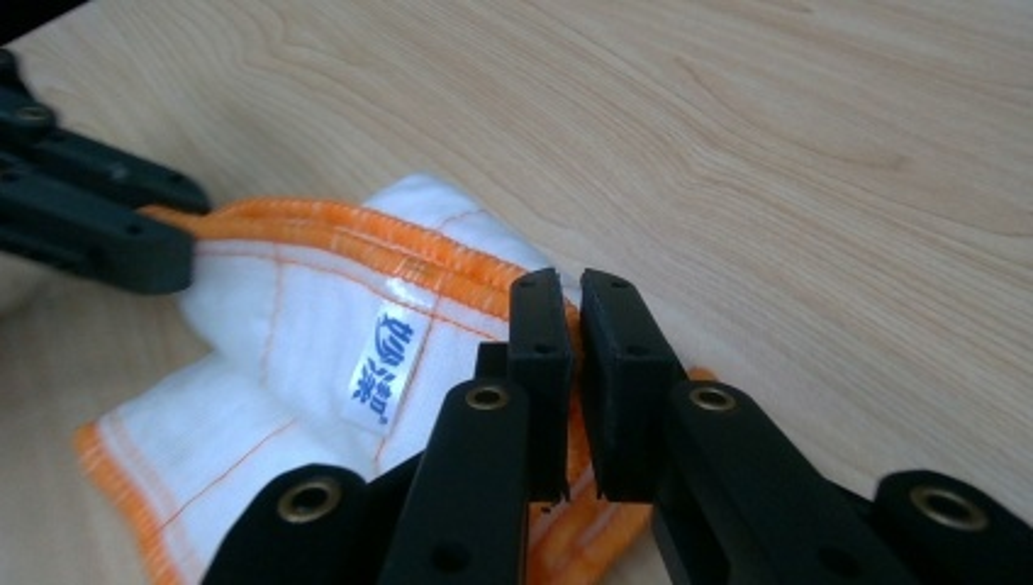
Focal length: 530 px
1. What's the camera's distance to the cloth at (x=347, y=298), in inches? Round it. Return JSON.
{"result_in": 5}
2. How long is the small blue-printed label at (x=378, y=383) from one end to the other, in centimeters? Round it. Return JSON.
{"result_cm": 3}
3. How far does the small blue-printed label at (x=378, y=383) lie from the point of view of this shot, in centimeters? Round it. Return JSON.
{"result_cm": 13}
